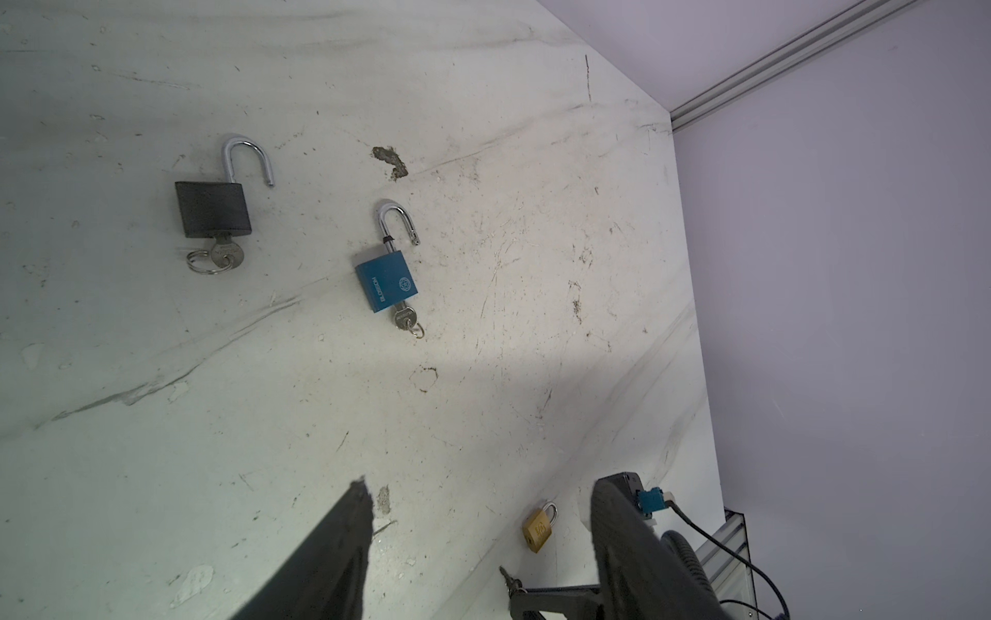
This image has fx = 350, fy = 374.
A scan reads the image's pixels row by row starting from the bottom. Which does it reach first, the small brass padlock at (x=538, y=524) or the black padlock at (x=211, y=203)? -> The small brass padlock
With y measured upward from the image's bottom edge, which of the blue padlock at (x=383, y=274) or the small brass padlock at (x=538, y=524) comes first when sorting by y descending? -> The blue padlock
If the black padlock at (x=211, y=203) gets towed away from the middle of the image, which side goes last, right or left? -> Right
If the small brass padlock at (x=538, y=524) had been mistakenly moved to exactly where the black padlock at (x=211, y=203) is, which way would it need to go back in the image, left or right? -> Right
